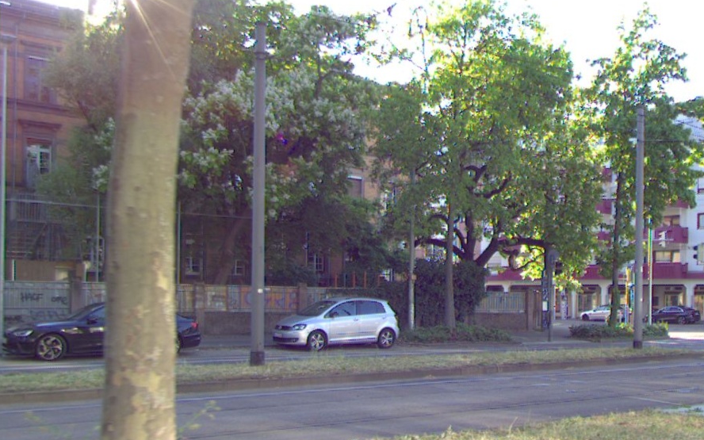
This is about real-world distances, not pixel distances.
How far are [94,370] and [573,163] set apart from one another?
2949 cm

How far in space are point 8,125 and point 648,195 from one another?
31796 millimetres

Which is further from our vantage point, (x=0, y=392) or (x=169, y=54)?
(x=0, y=392)

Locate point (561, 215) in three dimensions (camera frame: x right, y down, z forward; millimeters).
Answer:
(9979, -235, 36372)

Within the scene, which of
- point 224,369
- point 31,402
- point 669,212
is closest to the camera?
point 31,402

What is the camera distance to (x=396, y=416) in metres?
9.59

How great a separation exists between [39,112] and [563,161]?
2791cm

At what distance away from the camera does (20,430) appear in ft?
29.3

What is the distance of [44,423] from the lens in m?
9.33

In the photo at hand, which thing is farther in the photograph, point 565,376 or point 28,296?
point 28,296

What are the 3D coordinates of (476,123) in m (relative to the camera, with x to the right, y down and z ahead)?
(4.00, -2.94, 24.74)

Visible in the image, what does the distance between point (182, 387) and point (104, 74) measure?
33.5 feet

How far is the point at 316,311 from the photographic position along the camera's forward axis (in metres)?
23.8

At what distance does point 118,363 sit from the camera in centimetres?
297

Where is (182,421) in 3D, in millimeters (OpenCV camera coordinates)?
(-1975, 2292, 9333)

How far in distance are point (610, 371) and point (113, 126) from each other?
14.0 m

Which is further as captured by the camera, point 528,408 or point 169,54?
point 528,408

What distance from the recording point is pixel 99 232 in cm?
294

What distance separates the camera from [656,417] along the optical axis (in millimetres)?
7984

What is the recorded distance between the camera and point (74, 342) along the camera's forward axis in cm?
1996

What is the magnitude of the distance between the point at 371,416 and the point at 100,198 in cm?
719

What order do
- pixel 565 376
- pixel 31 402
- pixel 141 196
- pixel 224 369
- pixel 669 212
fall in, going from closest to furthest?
pixel 141 196 → pixel 31 402 → pixel 224 369 → pixel 565 376 → pixel 669 212

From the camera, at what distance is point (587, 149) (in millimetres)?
32779
